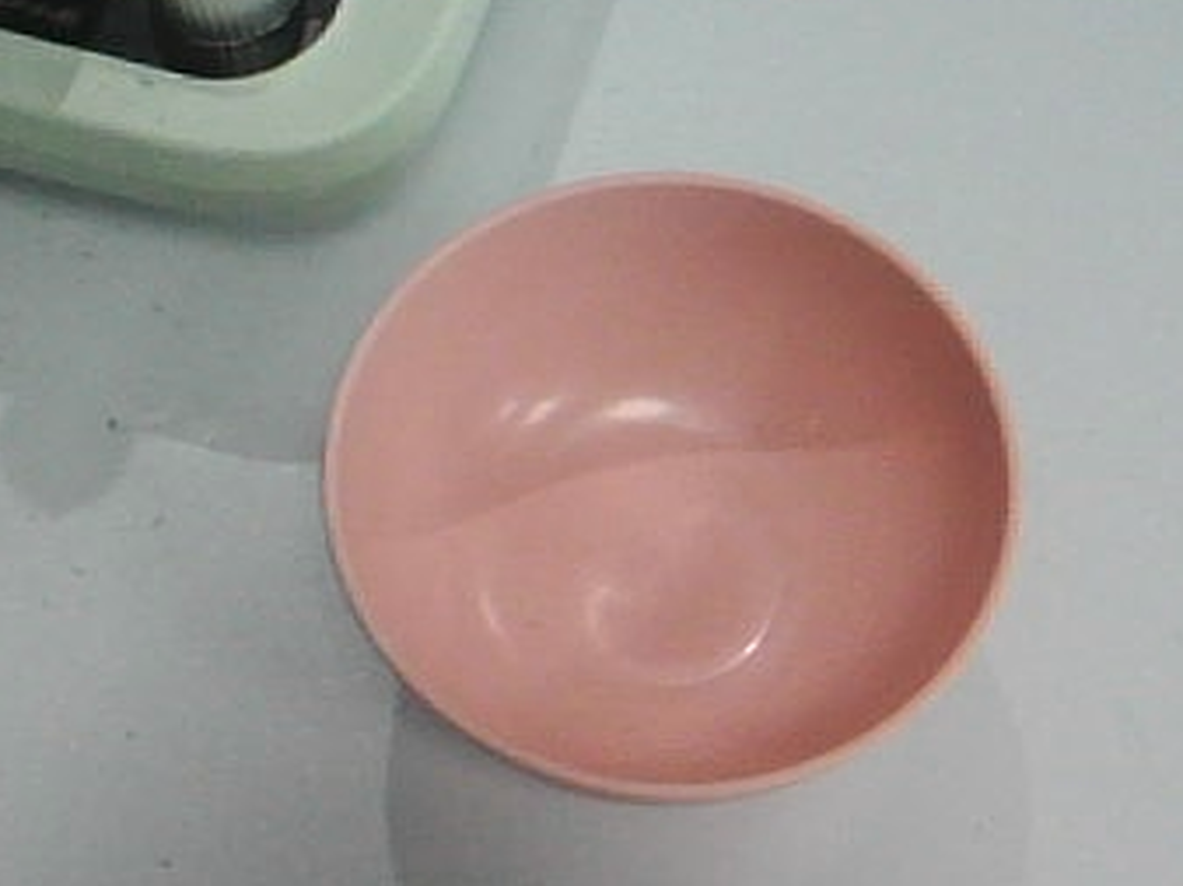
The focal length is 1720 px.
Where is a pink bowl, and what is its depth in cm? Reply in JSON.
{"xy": [673, 443], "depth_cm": 39.2}
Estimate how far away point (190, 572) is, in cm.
39.2
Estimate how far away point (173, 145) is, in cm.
36.5
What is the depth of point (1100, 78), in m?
0.443
